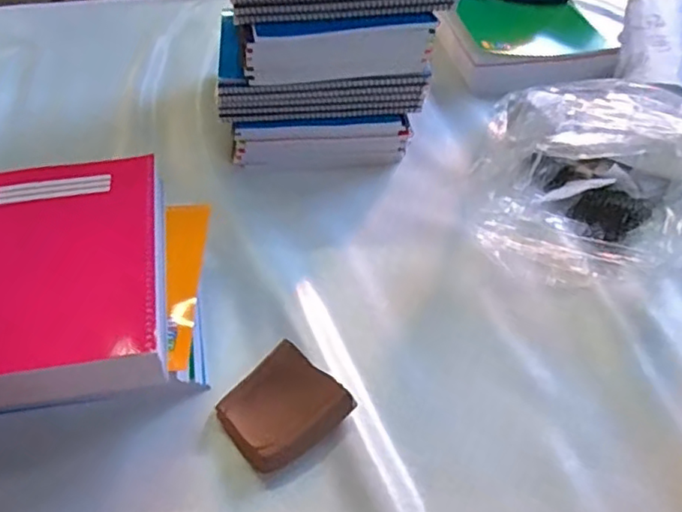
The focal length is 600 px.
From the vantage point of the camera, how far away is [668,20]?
92.9 centimetres

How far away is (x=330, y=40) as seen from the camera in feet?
2.209

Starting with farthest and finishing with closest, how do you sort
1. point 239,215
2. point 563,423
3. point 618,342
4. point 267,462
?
point 239,215
point 618,342
point 563,423
point 267,462

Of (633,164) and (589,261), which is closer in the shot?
(589,261)

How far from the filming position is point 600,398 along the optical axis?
557 mm

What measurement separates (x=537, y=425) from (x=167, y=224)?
377mm

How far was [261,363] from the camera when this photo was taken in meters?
0.545

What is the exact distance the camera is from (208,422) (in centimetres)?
51.5

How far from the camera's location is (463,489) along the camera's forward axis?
48.6 centimetres

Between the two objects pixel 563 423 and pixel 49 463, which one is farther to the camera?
pixel 563 423

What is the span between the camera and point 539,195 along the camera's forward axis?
0.720 meters

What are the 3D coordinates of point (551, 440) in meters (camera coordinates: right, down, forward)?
(0.166, 0.146, 0.528)

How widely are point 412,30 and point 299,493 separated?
0.495 m

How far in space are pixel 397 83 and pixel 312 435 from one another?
1.405 ft

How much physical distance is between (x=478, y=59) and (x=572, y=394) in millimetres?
535

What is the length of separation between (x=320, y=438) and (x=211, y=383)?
112mm

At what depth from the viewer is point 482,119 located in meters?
0.840

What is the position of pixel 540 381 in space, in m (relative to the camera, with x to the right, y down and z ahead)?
(0.170, 0.108, 0.567)

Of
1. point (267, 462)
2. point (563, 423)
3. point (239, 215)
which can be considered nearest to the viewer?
point (267, 462)

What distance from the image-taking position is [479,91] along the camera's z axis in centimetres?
89.2

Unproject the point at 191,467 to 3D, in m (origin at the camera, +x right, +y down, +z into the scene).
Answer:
(-0.123, 0.171, 0.490)

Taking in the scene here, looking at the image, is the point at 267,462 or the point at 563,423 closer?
the point at 267,462

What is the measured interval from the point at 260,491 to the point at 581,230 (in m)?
0.442
